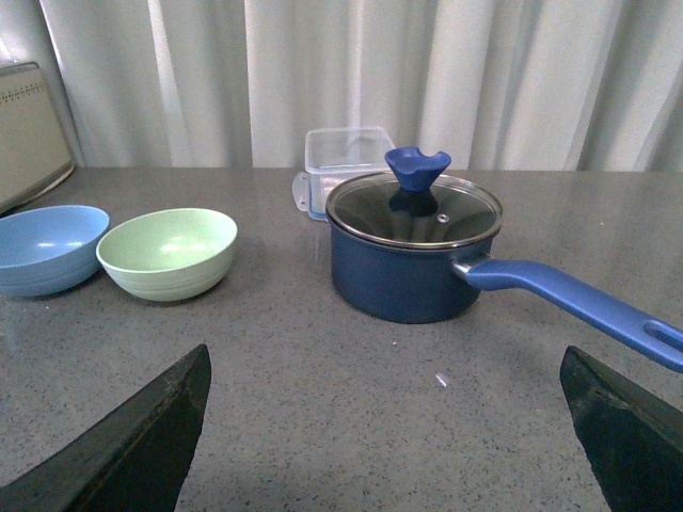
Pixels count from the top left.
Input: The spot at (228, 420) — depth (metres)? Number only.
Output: 0.307
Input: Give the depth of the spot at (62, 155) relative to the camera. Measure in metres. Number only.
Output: 0.723
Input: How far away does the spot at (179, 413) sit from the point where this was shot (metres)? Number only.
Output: 0.083
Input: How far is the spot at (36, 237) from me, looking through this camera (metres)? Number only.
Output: 0.492
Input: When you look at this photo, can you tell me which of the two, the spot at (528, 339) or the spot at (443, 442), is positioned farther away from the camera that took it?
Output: spot at (528, 339)
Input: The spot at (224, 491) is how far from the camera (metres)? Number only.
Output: 0.262
